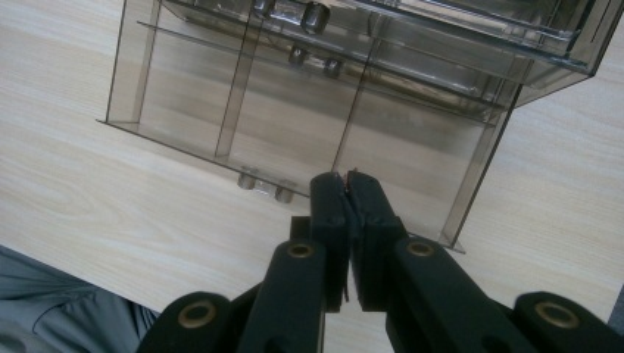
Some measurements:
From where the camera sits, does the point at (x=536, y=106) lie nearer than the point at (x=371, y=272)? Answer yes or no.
no
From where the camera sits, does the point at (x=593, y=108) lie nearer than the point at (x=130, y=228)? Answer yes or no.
yes
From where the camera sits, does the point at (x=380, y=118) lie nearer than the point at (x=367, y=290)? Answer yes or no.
no
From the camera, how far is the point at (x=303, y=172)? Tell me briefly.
Looks like 9.1 inches.
